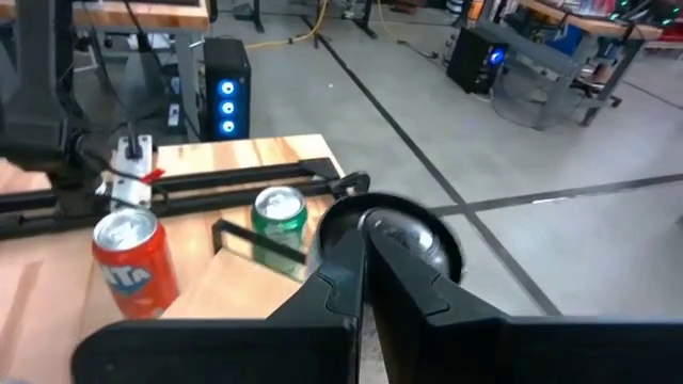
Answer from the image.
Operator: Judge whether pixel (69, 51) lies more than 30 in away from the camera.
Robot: no
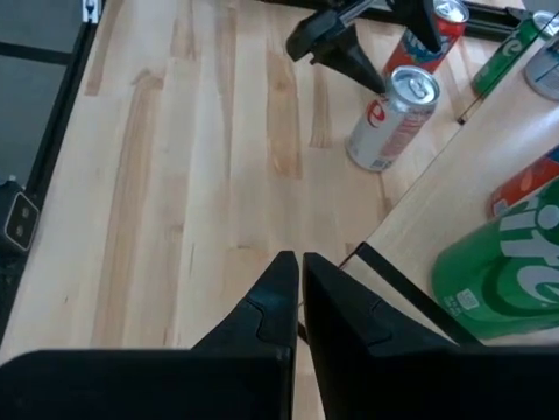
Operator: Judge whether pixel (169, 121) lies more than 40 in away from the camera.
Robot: no
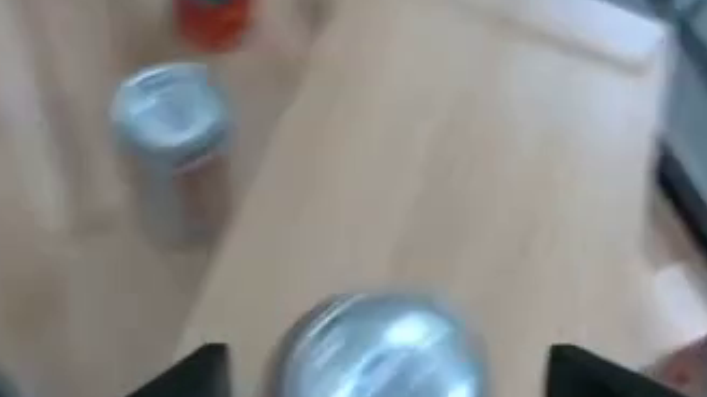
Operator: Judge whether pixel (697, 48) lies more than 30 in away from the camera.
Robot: yes
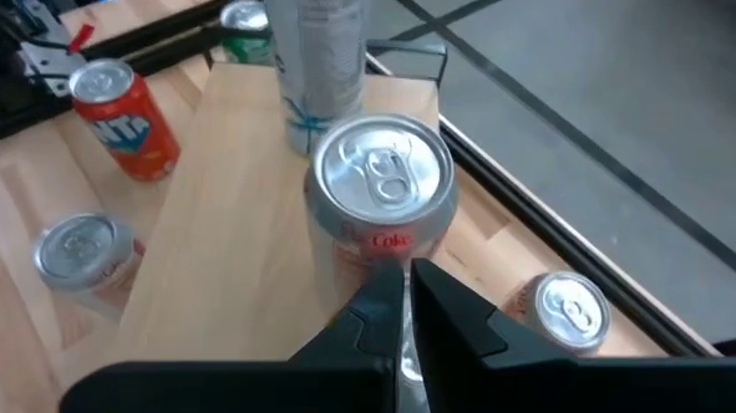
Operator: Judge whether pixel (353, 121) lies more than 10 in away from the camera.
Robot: no
